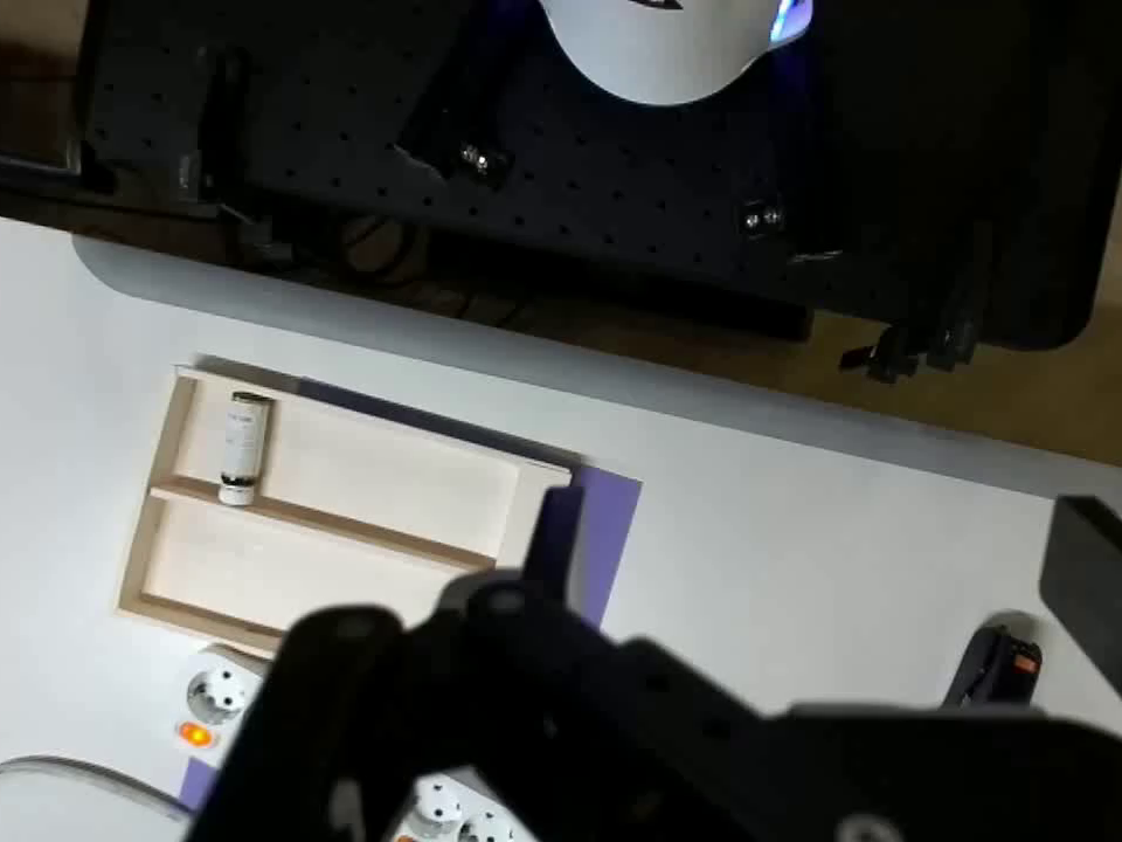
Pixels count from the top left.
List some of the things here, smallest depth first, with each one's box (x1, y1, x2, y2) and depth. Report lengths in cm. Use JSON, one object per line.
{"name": "small white bottle", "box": [219, 392, 271, 506], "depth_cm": 59.8}
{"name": "black handheld tool", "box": [943, 624, 1043, 708], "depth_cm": 60.1}
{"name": "white power strip", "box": [166, 644, 535, 842], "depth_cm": 61.3}
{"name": "wooden tray", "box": [117, 368, 570, 653], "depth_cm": 61.9}

